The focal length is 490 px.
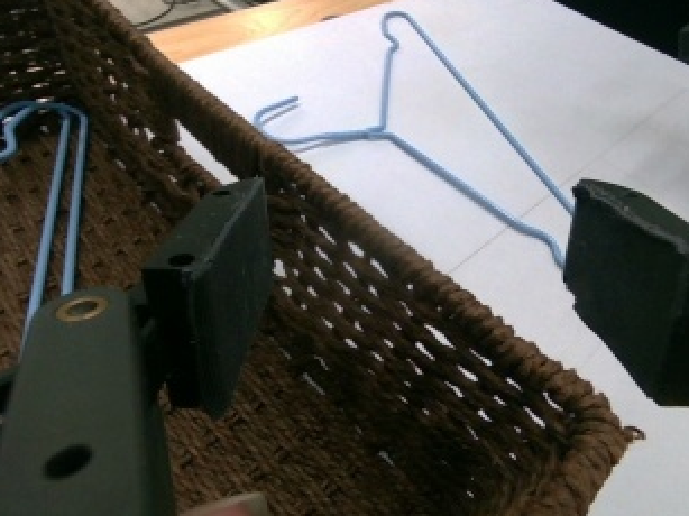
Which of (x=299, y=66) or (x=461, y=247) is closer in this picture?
(x=461, y=247)

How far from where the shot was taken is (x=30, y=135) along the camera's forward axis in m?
0.344

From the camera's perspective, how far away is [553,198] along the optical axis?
34.6cm

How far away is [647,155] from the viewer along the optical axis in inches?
15.36

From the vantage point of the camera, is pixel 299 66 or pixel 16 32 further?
pixel 299 66

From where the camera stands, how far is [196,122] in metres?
0.216

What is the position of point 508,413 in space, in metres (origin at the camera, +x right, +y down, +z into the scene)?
(0.049, 0.046, 0.141)

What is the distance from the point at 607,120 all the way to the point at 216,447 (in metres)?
0.413

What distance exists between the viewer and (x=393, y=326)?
168 millimetres

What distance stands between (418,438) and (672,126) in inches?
15.96

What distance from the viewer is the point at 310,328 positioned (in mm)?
211

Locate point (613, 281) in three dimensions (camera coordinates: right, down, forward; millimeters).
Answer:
(54, 5, 93)

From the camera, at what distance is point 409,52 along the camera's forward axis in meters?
0.470

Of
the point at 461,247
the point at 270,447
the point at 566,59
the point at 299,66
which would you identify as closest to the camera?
the point at 270,447

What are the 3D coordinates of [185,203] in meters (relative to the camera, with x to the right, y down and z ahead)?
(-0.083, -0.029, 0.266)

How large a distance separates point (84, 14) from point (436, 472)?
0.283 meters

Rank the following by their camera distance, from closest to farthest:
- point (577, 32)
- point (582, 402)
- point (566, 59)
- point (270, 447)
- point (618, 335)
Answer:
point (618, 335), point (582, 402), point (270, 447), point (566, 59), point (577, 32)

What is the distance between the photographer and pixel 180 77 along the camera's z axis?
0.707 feet

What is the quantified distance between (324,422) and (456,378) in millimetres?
97

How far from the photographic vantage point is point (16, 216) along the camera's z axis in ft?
0.985

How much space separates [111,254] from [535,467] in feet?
0.810

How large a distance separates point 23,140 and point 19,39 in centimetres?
6.3

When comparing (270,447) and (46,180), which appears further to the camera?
(46,180)
